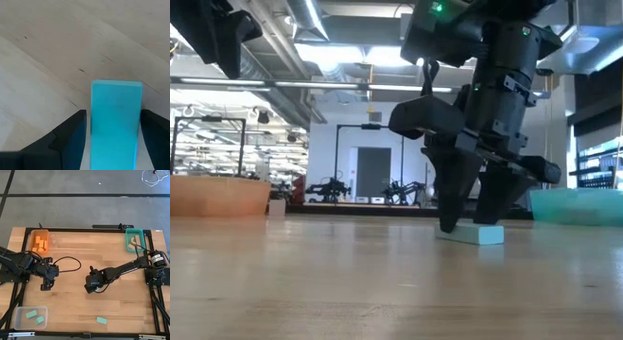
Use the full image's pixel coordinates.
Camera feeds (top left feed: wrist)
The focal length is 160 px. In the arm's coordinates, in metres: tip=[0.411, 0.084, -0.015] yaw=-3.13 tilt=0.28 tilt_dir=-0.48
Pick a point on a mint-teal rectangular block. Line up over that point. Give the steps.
Mint-teal rectangular block: pixel (114, 123)
Spot straight below the gripper: (114, 117)
Gap right in the picture ≈ 0.002 m
Gap up in the picture ≈ 0.001 m
Picture right, in the arm's axes = (cos(yaw), sin(yaw)) = (cos(-3.13), sin(-3.13)) = (-1.000, -0.012)
Picture up, in the arm's axes = (-sin(yaw), cos(yaw)) = (0.012, -1.000)
Move = gap right · picture right + gap up · picture up = 0.002 · (-1.000, -0.012) + 0.001 · (0.012, -1.000) = (-0.002, -0.001) m
New position = tip + move = (0.411, 0.084) + (-0.002, -0.001) = (0.409, 0.083) m
Length of the move = √((-0.002)² + (-0.001)²) = 0.002 m
Lined up already (within 0.02 m)? 0.002 < 0.02, so yes
